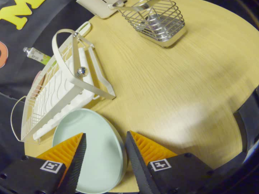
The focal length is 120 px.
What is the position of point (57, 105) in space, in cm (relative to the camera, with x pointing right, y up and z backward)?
(-11.4, -1.9, -16.2)

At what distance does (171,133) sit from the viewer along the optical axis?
0.122m

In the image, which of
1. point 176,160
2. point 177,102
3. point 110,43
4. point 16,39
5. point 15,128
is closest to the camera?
point 176,160

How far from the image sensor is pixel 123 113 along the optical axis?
0.167m

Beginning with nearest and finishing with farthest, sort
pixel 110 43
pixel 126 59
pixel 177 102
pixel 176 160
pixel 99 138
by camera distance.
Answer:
pixel 176 160 → pixel 177 102 → pixel 99 138 → pixel 126 59 → pixel 110 43

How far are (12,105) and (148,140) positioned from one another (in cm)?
109.1

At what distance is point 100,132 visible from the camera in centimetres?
16.8

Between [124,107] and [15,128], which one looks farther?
[15,128]

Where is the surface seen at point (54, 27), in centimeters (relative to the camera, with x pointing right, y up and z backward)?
(-41.0, 46.6, -44.5)

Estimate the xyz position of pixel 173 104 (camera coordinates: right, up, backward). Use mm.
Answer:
(54, -11, -135)

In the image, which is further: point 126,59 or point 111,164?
point 126,59

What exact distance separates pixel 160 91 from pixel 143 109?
35 millimetres

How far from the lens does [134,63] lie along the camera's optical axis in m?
0.193

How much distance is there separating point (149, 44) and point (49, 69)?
1.815ft

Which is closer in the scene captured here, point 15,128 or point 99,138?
point 99,138

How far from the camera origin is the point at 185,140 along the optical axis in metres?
0.110

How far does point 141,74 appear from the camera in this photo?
0.176 meters

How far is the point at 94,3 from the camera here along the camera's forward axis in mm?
272

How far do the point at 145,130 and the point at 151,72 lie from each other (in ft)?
0.309

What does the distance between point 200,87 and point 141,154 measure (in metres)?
0.108

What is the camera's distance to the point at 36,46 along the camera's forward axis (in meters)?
0.488

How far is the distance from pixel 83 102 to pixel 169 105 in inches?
5.34
